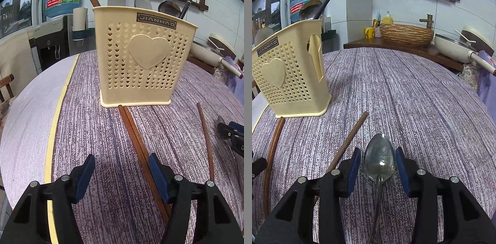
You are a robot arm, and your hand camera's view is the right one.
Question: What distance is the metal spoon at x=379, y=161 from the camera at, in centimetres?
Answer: 11.8

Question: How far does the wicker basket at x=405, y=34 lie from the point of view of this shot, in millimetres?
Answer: 503

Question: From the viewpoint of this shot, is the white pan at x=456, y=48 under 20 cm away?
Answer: No.

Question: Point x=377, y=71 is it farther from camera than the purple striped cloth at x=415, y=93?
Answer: Yes.

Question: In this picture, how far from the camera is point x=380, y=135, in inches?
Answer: 5.4

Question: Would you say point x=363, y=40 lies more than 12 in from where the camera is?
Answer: Yes.

